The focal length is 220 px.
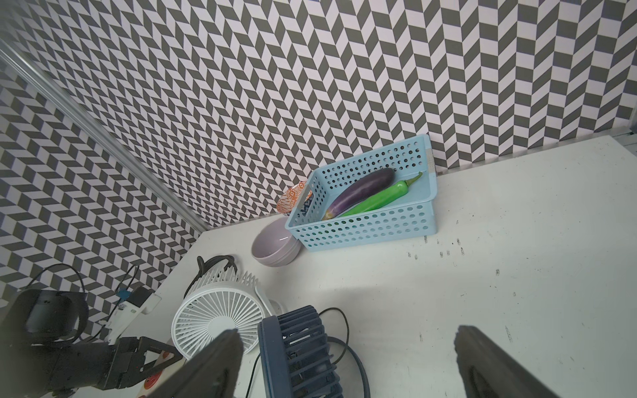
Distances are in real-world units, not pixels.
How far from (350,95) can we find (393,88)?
0.085 metres

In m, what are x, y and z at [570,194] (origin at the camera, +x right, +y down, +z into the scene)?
(0.361, -0.019, 0.338)

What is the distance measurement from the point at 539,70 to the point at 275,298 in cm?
59.5

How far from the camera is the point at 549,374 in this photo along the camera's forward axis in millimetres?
220

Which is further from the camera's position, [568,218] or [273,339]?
[568,218]

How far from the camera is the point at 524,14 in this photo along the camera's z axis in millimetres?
333

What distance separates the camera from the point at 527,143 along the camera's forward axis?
1.446 feet

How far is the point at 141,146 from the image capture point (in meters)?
0.671

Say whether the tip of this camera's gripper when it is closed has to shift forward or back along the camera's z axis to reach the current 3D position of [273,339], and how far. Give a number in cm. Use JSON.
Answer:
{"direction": "forward", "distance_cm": 11.4}

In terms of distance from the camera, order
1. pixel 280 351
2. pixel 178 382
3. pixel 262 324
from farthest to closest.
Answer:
1. pixel 262 324
2. pixel 280 351
3. pixel 178 382

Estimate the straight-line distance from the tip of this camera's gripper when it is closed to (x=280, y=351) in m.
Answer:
0.138

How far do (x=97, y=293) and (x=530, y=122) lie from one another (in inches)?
43.44

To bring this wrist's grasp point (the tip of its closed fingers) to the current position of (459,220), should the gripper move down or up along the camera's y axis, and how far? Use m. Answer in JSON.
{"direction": "up", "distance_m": 0.031}

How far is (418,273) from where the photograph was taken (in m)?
0.351

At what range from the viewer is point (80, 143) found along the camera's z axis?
0.618m

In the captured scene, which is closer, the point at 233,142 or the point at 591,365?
the point at 591,365

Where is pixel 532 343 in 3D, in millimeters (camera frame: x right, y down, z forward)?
(216, 138, 241)

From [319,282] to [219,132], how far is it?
1.469ft

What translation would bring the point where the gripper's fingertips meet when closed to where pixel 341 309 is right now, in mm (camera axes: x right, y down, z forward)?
(9, 103, 264)

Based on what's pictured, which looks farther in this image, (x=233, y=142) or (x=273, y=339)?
(x=233, y=142)

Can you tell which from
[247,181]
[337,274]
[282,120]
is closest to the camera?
[337,274]

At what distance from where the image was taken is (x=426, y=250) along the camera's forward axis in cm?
37.3

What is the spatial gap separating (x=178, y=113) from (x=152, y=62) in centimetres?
10.7

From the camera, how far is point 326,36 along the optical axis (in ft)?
1.318

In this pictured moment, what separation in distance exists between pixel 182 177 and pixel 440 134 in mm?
760

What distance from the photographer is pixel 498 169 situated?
0.424 metres

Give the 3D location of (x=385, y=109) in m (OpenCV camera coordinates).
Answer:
(0.110, -0.189, 0.460)
